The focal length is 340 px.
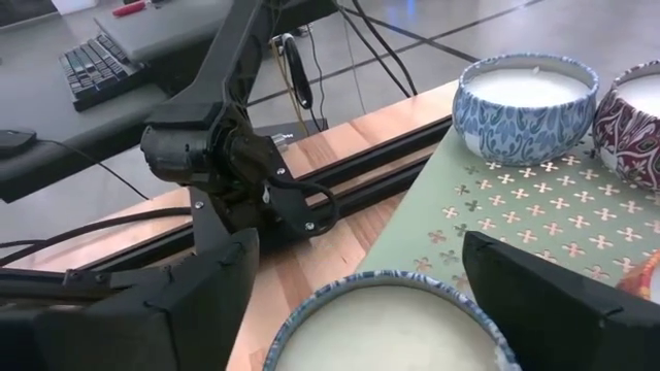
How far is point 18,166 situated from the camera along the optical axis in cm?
48.6

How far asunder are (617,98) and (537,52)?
2775 millimetres

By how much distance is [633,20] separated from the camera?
2.456 m

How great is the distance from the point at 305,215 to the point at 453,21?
11.066 feet

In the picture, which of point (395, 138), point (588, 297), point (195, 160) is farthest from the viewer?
point (395, 138)

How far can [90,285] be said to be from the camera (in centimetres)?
30.5

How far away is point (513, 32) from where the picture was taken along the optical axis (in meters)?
2.692

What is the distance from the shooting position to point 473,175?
0.542 feet

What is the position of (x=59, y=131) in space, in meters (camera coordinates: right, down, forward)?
(-0.444, -0.091, 0.541)

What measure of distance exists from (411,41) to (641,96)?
3.096m

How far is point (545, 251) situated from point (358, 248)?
0.223 meters

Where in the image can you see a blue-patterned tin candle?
(387,330)

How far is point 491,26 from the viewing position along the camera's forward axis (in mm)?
2863

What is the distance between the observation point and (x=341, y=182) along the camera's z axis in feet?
1.336

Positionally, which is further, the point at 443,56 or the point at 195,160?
the point at 443,56

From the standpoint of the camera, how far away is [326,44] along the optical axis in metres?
3.219

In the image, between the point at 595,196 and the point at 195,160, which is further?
the point at 195,160

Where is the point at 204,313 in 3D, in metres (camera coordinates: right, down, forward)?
(-0.027, 0.027, 0.071)
